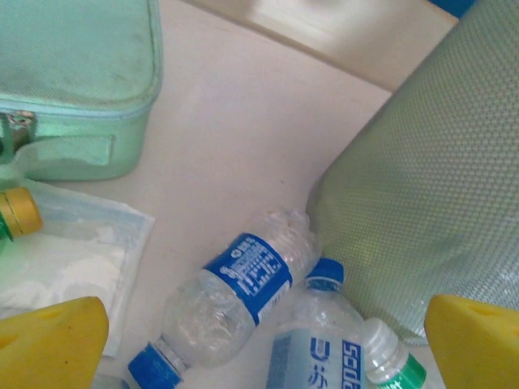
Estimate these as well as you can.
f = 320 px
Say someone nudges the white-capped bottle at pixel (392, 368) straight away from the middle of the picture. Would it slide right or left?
right
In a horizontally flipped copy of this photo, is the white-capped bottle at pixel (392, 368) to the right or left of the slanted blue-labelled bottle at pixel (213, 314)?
left
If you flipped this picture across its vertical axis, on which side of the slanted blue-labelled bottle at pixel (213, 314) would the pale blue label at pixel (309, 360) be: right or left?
left
